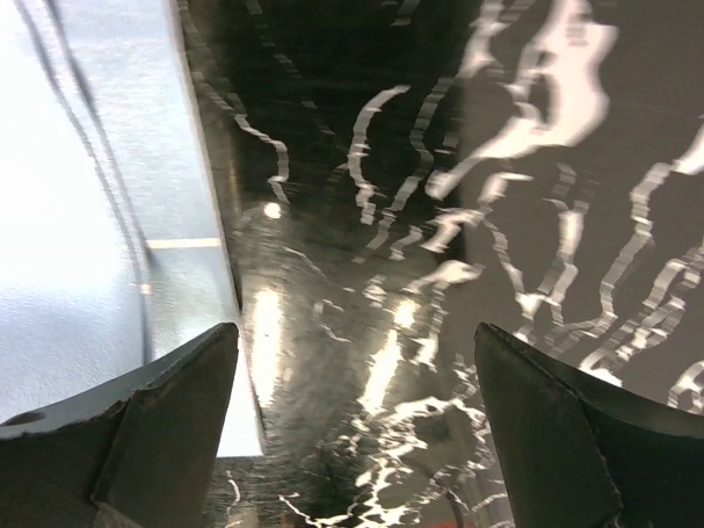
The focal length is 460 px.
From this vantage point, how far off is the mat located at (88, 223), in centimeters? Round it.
Approximately 13 cm.

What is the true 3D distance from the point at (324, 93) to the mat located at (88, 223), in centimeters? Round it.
I get 7 cm.

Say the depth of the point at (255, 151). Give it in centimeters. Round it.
I'd estimate 12 cm.

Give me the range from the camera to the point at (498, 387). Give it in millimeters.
The camera is 124 mm from the point at (498, 387).

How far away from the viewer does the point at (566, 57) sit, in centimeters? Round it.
It's about 11 cm away.

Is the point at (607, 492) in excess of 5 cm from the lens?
Yes

